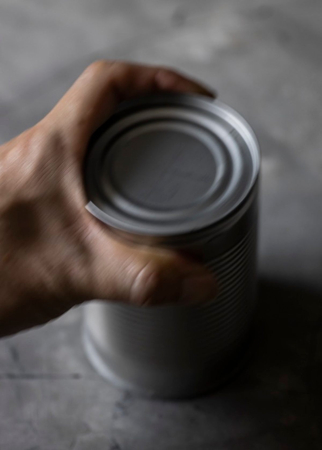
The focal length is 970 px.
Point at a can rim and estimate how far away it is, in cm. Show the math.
Pixel: (198, 105)
Edges: (109, 225), (232, 108)
Size in the image = sqrt((232 - 109)**2 + (225 - 108)**2) = 170 px
Actual size ~ 7.1 cm
Distance = focal length * actual size / size in the image = 970 * 7.1 / 170 = 40.5 cm
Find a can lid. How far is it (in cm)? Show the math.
Pixel: (169, 165)
Edges: (86, 185), (257, 145)
Size in the image = sqrt((257 - 86)**2 + (185 - 145)**2) = 176 px
Actual size ~ 7.2 cm
Distance = focal length * actual size / size in the image = 970 * 7.2 / 176 = 39.7 cm
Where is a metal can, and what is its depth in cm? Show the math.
Pixel: (180, 210)
Edges: (173, 397), (180, 96)
Size in the image = sqrt((180 - 173)**2 + (397 - 96)**2) = 301 px
Actual size ~ 12.7 cm
Distance = focal length * actual size / size in the image = 970 * 12.7 / 301 = 40.9 cm
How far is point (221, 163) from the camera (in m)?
0.40
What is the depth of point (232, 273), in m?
0.40
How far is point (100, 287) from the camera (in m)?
0.36
